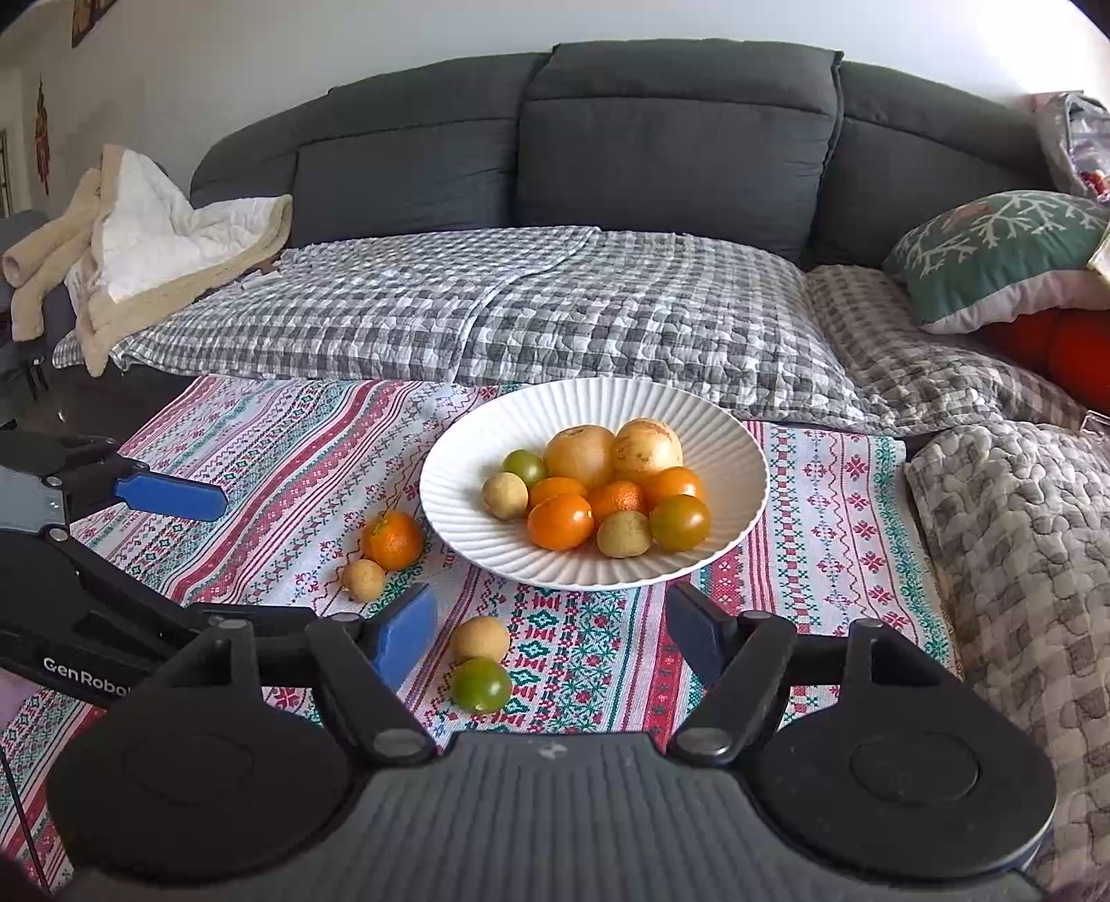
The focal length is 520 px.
Because of the cloth at column 306, row 458, which side of the frame is the safe lane, left or right?
right
If the left and right halves of the photo were swapped, would the part of the cloth at column 306, row 458 end up in the right half?
yes
